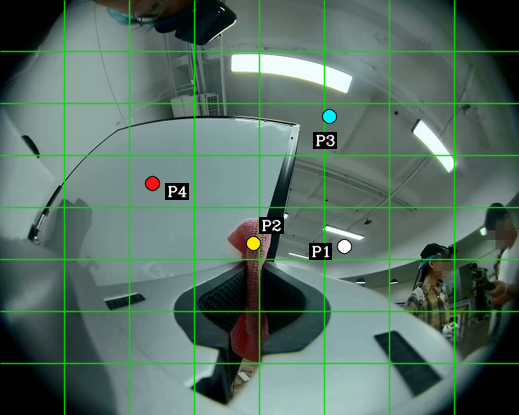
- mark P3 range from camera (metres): 1.5
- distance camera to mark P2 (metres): 0.1
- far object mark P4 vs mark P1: mark P1
